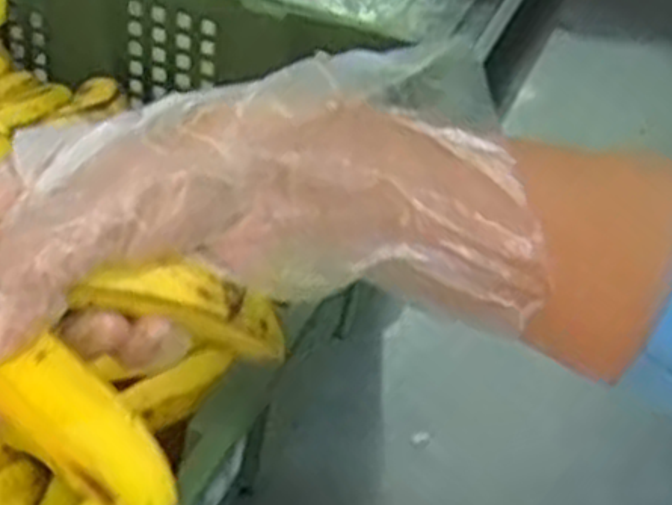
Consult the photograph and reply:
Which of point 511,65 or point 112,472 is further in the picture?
point 511,65

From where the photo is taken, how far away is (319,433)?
665 mm

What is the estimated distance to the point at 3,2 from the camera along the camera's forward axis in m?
0.785

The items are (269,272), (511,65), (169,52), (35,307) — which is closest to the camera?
(35,307)

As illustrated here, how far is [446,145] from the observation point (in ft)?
1.179

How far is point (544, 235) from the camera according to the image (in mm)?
373

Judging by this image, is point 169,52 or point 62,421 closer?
point 62,421

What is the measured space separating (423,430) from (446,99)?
0.352 metres

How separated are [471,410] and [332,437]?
0.275 feet

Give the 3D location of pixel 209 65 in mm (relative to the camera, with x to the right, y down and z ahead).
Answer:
(-83, -123, 749)

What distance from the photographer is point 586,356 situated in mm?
392

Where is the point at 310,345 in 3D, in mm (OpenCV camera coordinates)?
(-16, 56, 691)

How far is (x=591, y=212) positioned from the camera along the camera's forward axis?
0.371 metres

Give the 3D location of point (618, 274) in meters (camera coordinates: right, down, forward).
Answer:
(0.090, 0.007, 0.373)

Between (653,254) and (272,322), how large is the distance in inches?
5.23

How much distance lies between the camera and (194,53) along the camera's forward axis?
75.0cm

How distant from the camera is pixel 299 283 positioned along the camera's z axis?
380 millimetres

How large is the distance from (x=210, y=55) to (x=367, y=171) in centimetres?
40.2

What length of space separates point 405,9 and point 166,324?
0.716 meters

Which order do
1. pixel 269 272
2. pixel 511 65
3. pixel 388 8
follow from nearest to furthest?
pixel 269 272, pixel 511 65, pixel 388 8

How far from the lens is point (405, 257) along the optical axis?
365 mm

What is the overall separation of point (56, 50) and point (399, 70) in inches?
19.42
